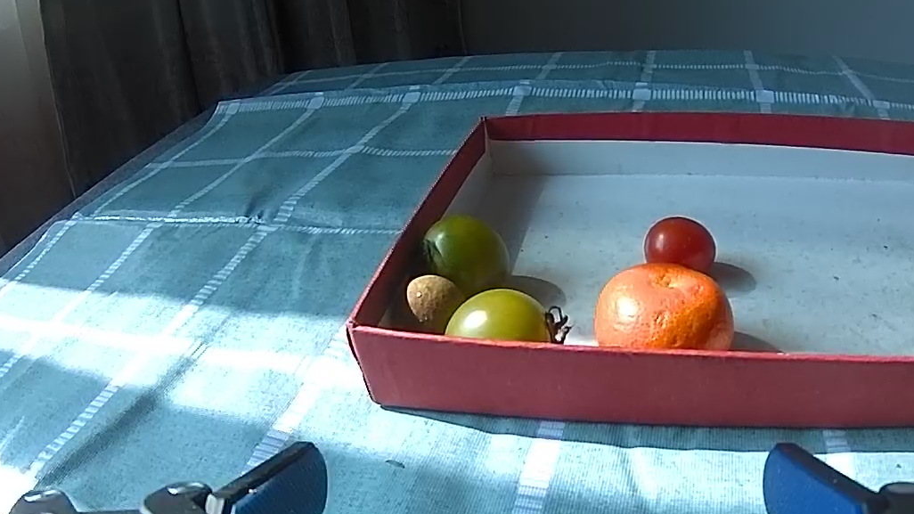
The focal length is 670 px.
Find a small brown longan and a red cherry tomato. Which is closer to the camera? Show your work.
Small brown longan: at (430, 301), depth ~ 22.4 cm
Red cherry tomato: at (680, 243), depth ~ 24.7 cm
Comparison: 22.4 < 24.7
Closer to the camera: small brown longan
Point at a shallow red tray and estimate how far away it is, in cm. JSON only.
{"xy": [778, 386], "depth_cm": 17.9}
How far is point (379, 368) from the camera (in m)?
0.20
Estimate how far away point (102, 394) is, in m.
0.22
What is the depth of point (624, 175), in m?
0.34
